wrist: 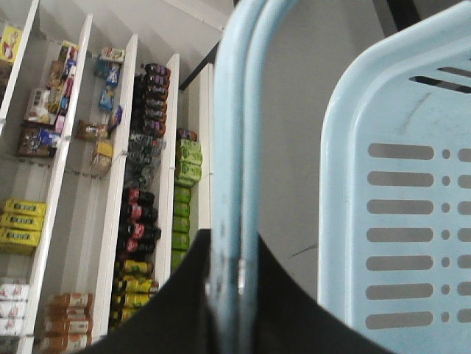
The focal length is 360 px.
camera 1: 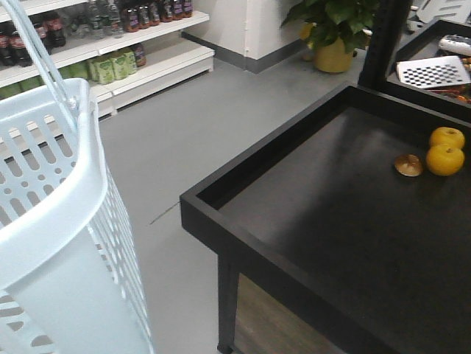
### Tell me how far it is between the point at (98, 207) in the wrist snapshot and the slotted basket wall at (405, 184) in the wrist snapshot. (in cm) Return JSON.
{"result_cm": 172.3}

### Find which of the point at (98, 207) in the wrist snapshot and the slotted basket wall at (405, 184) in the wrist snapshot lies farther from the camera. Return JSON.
{"result": "point at (98, 207) in the wrist snapshot"}

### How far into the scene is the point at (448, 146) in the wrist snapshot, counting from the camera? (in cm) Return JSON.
{"result_cm": 25.6}

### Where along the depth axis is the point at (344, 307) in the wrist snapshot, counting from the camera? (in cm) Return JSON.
{"result_cm": 21.8}

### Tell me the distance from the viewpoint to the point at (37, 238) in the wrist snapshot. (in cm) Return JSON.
{"result_cm": 142.0}

